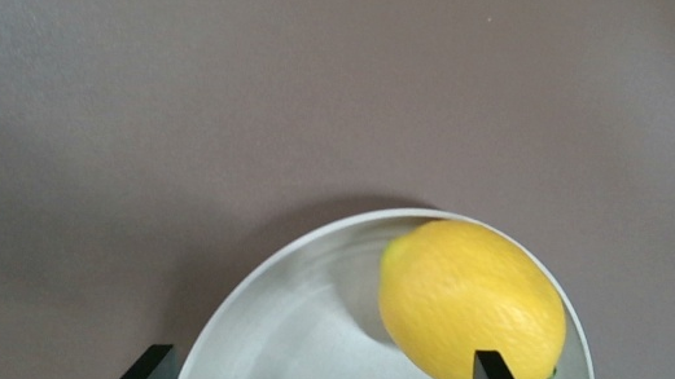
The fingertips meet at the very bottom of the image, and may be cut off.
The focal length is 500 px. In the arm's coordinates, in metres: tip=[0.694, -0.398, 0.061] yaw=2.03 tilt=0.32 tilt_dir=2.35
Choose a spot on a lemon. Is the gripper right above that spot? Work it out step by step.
Lemon: pixel (470, 305)
Where the gripper would land: (296, 331)
Error right in the image: about 0.053 m
Error up in the image: about 0.017 m
Image right, in the arm's axes = (cos(yaw), sin(yaw)) = (cos(2.03), sin(2.03)) = (-0.443, 0.896)
Image up, in the arm's axes = (-sin(yaw), cos(yaw)) = (-0.896, -0.443)
Move = error right * image right + error up * image up = 0.053 * (-0.443, 0.896) + 0.017 * (-0.896, -0.443) = (-0.039, 0.040) m
Goal = tip + move = (0.694, -0.398) + (-0.039, 0.040) = (0.655, -0.358) m
Length of the move = sqrt((-0.039)^2 + 0.040^2) = 0.056 m
Lined up (within 0.02 m)? 0.056 >= 0.02, so no
